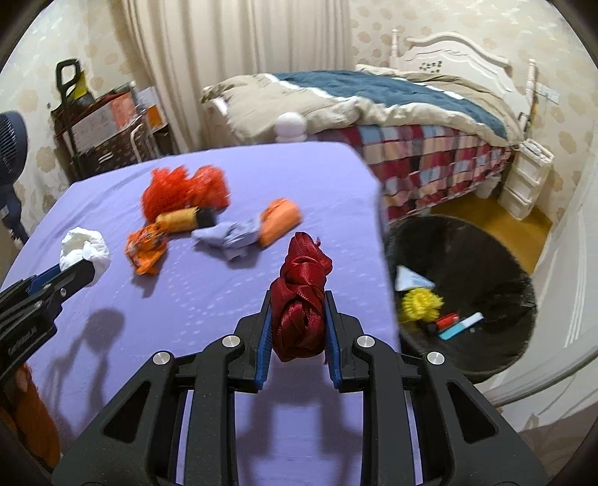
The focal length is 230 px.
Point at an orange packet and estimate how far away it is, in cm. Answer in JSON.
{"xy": [280, 221], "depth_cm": 21.2}
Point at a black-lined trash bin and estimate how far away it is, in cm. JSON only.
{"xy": [486, 262], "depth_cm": 30.3}
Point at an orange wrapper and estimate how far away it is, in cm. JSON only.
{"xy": [145, 251], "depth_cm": 17.5}
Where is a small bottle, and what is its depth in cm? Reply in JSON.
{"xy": [179, 221], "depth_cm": 21.8}
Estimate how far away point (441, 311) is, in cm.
33.9
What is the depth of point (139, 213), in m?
0.270
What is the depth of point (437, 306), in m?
0.326
